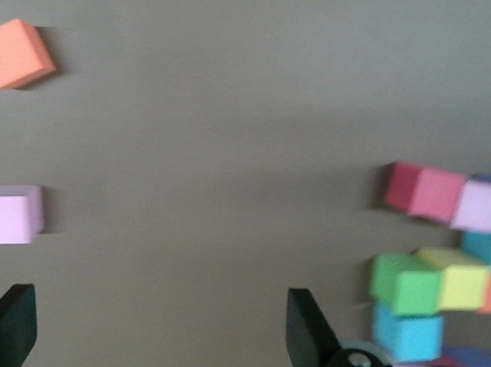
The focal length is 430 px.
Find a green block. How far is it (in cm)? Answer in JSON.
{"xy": [404, 282], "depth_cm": 56.2}
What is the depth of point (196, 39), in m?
0.55
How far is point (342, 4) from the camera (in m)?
0.56
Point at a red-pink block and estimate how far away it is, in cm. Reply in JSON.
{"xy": [422, 191], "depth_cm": 54.1}
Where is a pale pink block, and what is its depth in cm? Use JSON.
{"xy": [4, 211], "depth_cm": 50.5}
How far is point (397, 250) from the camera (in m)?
0.62
